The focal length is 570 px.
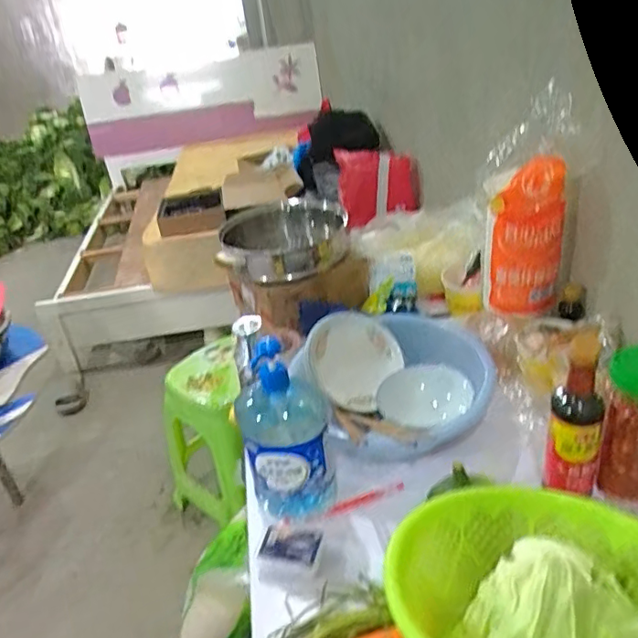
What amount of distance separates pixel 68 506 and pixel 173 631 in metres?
0.685

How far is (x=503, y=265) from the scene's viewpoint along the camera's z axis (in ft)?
3.159

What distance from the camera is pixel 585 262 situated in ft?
3.119

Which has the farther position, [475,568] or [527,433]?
[527,433]

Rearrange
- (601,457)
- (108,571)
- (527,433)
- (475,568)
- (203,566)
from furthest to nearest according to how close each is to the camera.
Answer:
1. (108,571)
2. (203,566)
3. (527,433)
4. (601,457)
5. (475,568)

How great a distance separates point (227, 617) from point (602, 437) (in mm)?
1026

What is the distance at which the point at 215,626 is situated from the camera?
4.482 ft

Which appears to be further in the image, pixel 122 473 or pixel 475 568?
pixel 122 473

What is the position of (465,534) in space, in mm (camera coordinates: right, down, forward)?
(169, 247, 659)

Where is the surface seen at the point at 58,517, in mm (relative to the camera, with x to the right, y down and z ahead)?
(-871, 666, 1920)

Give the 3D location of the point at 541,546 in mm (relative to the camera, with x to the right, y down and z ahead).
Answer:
(234, 239, 603)

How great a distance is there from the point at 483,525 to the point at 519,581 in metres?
0.106

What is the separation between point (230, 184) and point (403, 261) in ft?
5.090

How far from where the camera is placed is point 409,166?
192.0 centimetres

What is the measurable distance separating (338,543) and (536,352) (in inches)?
16.88

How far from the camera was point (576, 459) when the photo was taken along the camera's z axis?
0.711 meters

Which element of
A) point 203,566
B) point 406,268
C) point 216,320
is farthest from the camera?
point 216,320

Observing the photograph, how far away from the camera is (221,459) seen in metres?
1.999

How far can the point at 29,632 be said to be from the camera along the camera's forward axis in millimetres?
1583

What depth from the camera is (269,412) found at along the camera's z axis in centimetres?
77.6

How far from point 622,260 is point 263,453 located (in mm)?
607

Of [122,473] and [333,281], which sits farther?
[122,473]

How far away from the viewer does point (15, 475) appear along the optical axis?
6.660 feet
